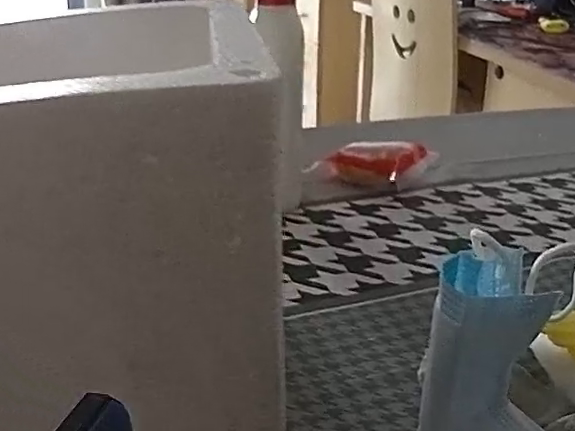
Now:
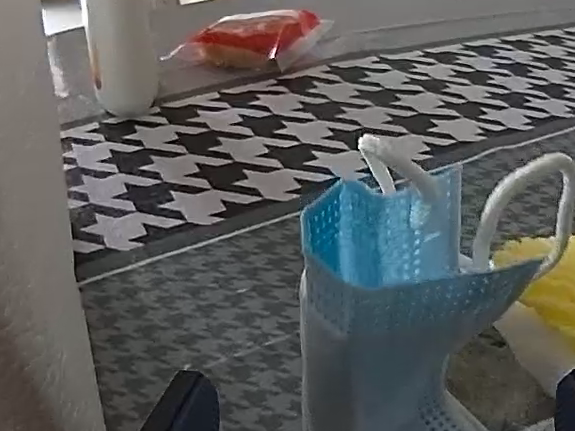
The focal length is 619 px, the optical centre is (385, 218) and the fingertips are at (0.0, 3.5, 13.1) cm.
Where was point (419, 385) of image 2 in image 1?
[491, 388]
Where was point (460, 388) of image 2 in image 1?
[517, 401]
